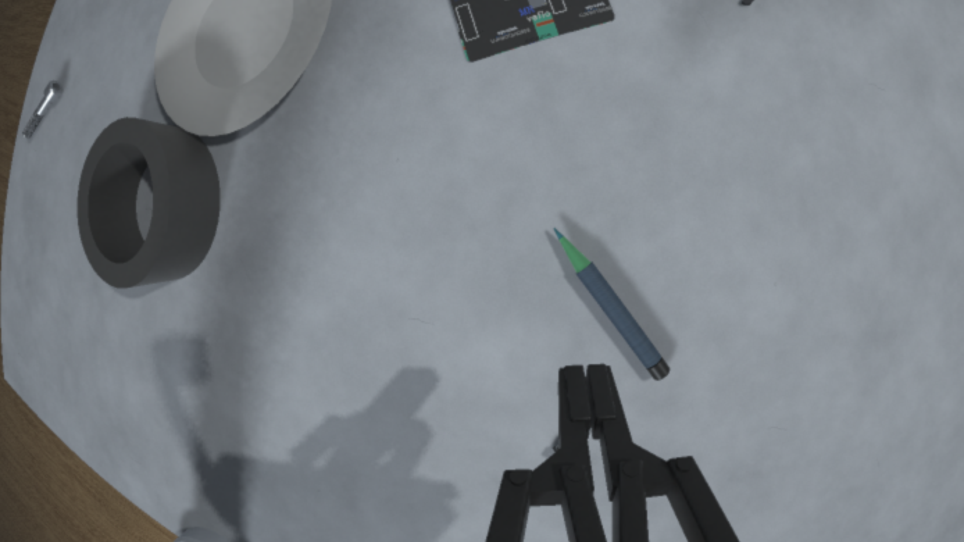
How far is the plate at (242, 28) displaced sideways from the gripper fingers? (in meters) Left: 0.200 meters
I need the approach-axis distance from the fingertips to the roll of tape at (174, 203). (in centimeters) 10.0 centimeters
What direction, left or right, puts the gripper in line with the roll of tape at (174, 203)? Left
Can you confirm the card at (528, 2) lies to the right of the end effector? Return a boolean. False
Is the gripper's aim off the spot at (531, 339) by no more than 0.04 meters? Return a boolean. False
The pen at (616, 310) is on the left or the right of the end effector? Right
